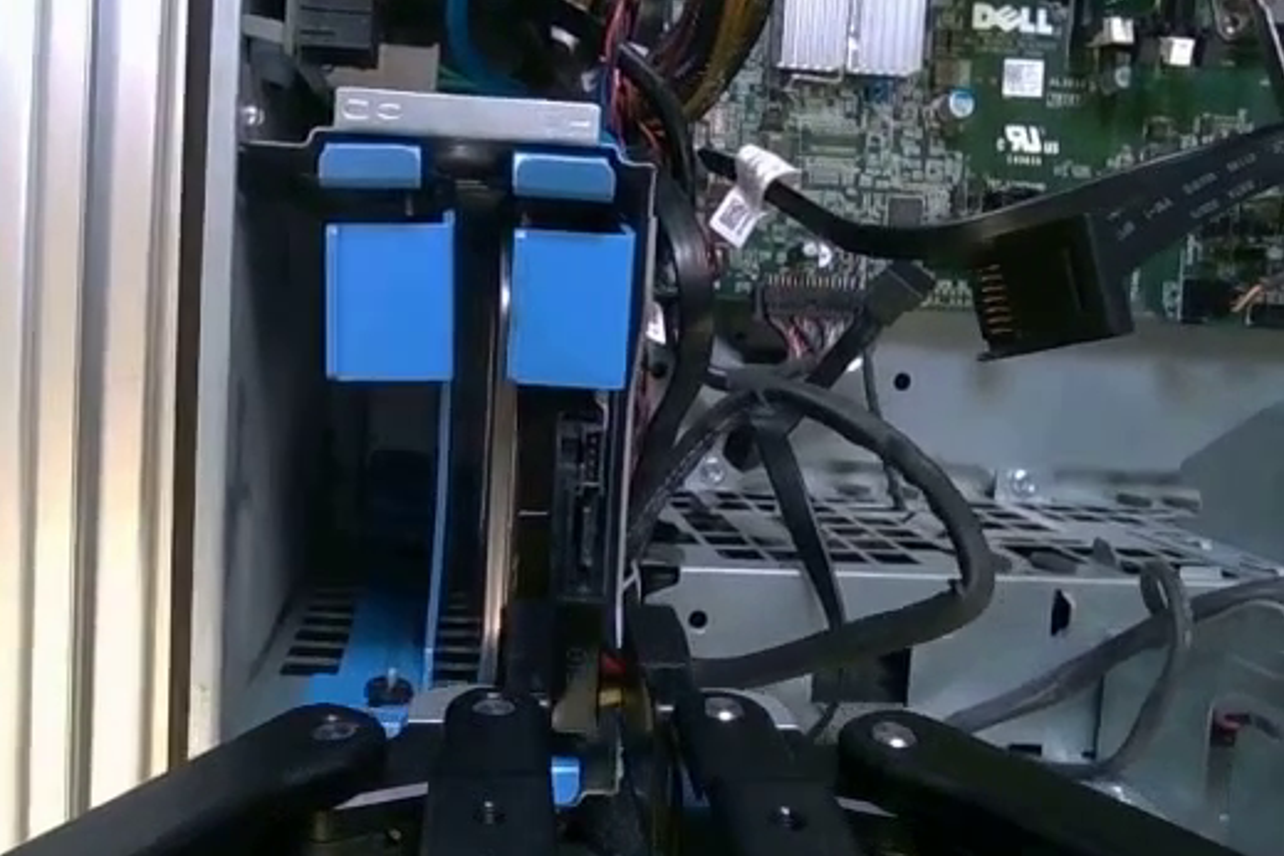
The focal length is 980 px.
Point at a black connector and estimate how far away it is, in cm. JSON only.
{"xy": [1047, 288], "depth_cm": 10.8}
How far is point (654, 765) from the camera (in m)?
0.120
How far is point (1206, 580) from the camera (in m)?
0.233
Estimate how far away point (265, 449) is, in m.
0.197
